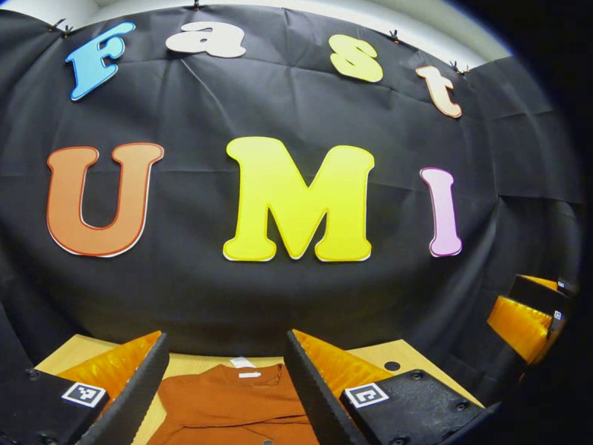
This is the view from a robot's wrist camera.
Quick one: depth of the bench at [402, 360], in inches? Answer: 23.8 inches
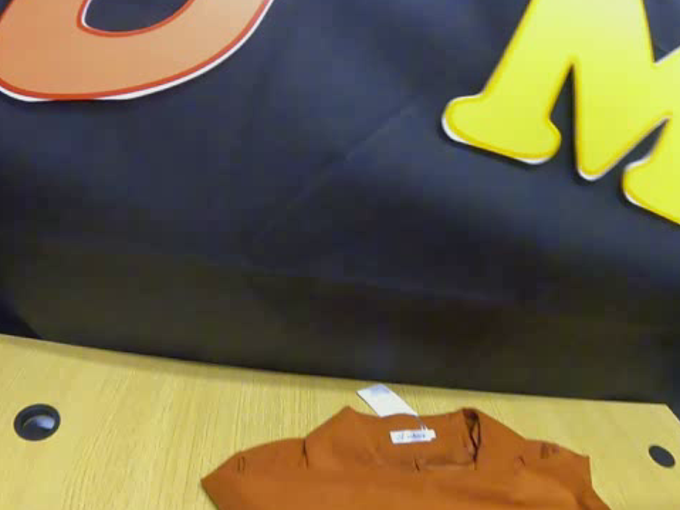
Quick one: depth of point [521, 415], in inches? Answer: 20.7 inches
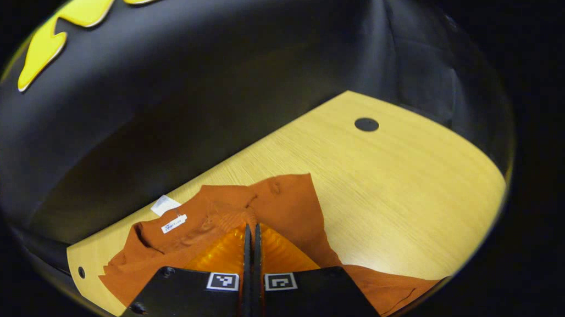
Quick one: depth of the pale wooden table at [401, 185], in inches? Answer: 9.0 inches
